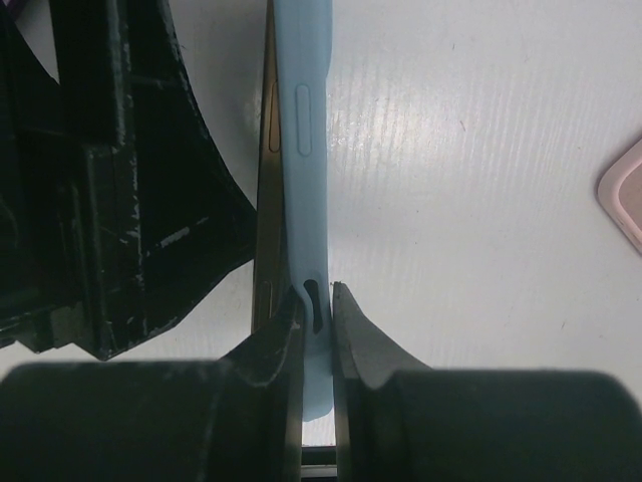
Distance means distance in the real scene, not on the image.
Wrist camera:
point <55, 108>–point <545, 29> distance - 191 millimetres
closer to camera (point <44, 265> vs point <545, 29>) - point <44, 265>
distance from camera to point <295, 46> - 105 millimetres
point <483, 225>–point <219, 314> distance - 150 millimetres
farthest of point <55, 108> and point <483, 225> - point <483, 225>
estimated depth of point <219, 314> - 217 millimetres
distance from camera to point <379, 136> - 179 millimetres
